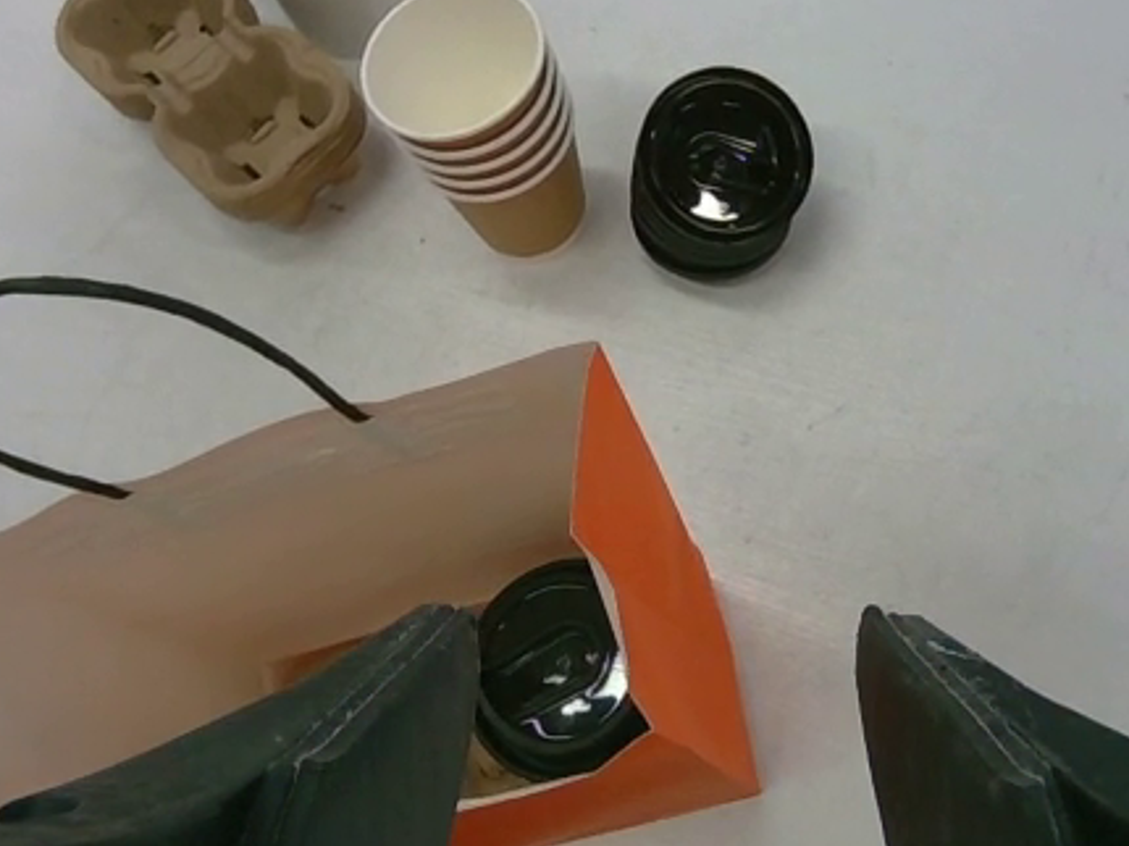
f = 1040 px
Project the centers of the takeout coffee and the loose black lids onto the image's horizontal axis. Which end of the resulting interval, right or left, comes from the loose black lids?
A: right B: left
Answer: A
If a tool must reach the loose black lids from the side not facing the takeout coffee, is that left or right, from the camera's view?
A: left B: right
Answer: B
